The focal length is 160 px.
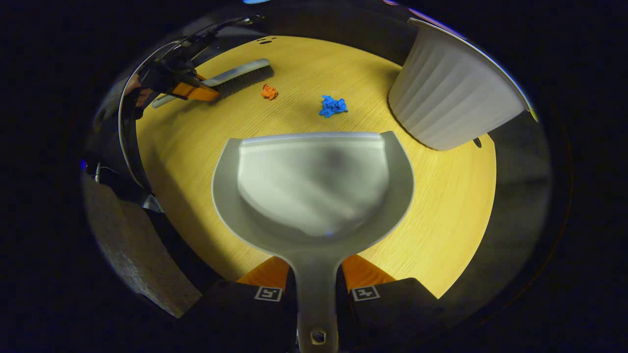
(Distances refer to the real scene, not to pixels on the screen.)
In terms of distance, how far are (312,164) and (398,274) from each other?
22.0 centimetres

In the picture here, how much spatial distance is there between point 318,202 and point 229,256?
0.536 ft

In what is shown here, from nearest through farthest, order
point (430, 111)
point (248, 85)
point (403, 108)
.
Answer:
point (430, 111) < point (403, 108) < point (248, 85)

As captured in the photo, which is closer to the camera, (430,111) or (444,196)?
(430,111)

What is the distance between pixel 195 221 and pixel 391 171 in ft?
0.967

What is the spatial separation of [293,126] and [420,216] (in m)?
0.252

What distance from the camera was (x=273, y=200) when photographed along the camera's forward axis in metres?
0.171

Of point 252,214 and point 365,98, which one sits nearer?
point 252,214

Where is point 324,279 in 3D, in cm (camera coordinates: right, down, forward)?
(0.7, 8.1, 9.1)

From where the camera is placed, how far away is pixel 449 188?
0.669 feet

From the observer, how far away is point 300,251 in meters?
0.124

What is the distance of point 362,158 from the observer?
175 millimetres

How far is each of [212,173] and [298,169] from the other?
0.486ft

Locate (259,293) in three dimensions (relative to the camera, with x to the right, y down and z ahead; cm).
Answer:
(-3.1, 7.2, 6.2)

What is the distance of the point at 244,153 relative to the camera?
0.186 metres

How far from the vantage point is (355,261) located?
0.359 ft

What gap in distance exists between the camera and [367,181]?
0.170 m

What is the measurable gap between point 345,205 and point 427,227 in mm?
154

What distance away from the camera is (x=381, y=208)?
153mm

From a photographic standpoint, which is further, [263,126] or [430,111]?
[263,126]

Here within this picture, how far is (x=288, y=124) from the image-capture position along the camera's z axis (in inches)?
9.09

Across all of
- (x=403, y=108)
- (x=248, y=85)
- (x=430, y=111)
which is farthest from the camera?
(x=248, y=85)

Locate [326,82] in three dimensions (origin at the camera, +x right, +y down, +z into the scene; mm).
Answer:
(22, -225, 259)
